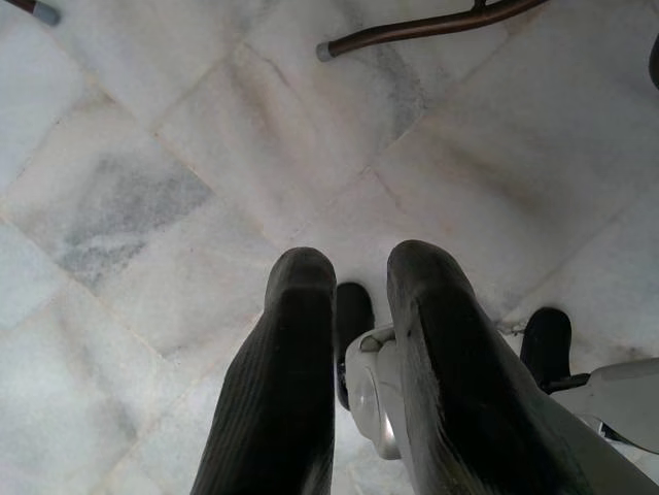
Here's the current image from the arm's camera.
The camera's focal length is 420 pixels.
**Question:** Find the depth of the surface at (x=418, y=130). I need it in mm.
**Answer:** 660 millimetres

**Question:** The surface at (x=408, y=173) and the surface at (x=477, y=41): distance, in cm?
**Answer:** 23.6 centimetres

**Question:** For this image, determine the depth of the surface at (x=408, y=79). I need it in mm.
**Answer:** 659 millimetres

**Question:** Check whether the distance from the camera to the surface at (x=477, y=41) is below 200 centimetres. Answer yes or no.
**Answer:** Yes

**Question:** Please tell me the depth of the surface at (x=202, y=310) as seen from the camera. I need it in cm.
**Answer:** 65.6 centimetres

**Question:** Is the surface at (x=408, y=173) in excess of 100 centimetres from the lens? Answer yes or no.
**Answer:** No

